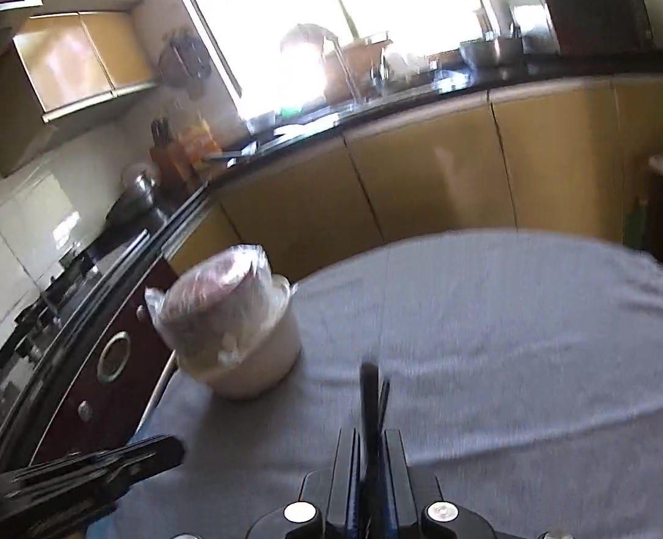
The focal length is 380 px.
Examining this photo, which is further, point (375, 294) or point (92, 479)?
point (375, 294)

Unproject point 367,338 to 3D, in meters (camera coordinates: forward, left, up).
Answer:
(0.480, -0.047, -0.089)

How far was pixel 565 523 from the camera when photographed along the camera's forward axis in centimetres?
19.6

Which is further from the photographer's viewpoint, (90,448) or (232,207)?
(232,207)

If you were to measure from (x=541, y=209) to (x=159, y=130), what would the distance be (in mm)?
1502

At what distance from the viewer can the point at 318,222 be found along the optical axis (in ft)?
3.792

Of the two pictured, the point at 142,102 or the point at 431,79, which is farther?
the point at 142,102

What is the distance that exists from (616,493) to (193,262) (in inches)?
37.87

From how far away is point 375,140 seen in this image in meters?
1.013

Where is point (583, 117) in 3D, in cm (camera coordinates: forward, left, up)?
(87.5, -72.0, 49.4)

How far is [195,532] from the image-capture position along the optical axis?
0.324m

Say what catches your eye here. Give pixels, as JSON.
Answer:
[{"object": "held chopstick", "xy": [371, 399]}]

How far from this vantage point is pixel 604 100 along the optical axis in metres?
0.830

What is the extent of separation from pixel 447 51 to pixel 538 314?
1.373m

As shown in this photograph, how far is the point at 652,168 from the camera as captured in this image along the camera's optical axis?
82.6 centimetres

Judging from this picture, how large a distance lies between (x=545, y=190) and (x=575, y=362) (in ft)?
2.911

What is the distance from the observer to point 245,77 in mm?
1507

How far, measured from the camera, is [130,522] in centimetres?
36.4
